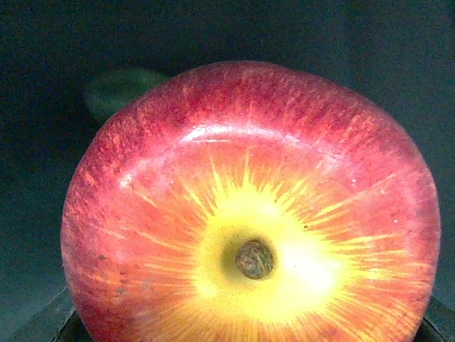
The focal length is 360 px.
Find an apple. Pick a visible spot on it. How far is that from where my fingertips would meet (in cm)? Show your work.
Where the fingertips would meet: pixel (238, 269), depth ≈ 10.0 cm
Apple: pixel (250, 222), depth ≈ 6.4 cm
Ahead = object depth - fingertip depth = 6.4 - 10.0 = -3.6 cm
Right of the fingertips ≈ -0.1 cm
Down from the fingertips ≈ -1.6 cm
Total distance = sqrt(ahead^2 + right^2 + down^2) = sqrt((-3.6)^2 + (-0.1)^2 + (-1.6)^2) = 3.9 cm
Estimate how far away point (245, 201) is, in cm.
6.3
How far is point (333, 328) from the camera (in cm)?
6.4
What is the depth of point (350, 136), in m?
0.062
